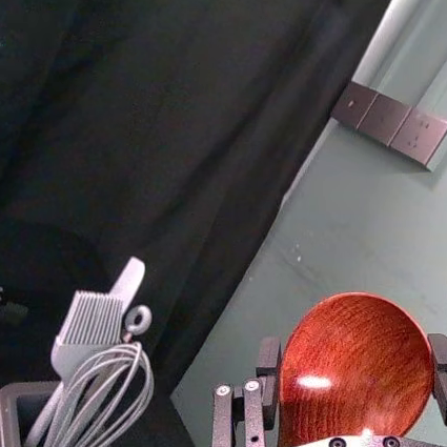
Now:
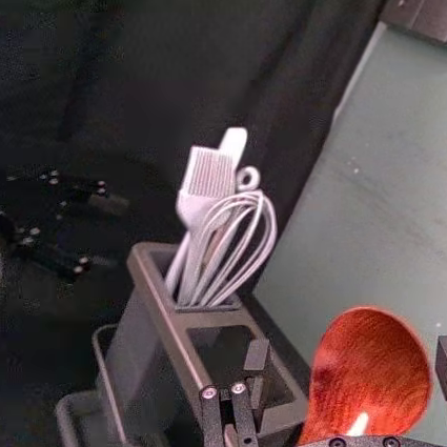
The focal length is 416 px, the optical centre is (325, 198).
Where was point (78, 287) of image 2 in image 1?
out of view
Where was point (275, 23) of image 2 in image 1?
[228, 111]
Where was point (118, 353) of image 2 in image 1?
out of view
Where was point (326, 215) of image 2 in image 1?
[266, 300]
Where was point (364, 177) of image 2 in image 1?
[306, 266]
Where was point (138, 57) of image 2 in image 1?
[84, 134]
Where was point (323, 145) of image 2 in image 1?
[269, 229]
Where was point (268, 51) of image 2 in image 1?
[220, 136]
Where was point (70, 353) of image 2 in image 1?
out of view
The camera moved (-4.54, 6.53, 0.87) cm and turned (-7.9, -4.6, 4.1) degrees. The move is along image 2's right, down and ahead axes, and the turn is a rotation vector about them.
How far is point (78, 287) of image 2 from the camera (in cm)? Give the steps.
Match in image 1: out of view, so can't triangulate
Depth by eye ~ 44.9 cm
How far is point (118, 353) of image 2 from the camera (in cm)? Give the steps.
Match in image 1: out of view, so can't triangulate
Depth by eye ~ 29.3 cm
